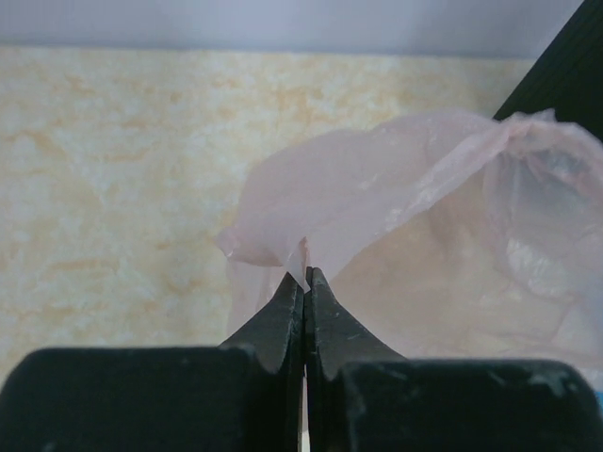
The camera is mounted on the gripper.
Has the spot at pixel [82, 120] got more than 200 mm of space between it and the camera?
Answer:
yes
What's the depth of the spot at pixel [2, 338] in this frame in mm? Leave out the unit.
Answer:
418
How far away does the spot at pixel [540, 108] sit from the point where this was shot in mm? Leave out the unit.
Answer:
498
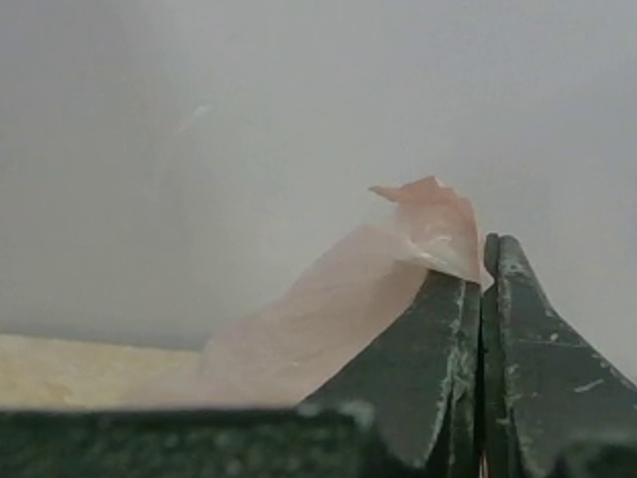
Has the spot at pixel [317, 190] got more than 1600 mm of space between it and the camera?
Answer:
no
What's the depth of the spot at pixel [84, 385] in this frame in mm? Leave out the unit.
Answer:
826
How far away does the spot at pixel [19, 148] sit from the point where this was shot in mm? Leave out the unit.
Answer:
750
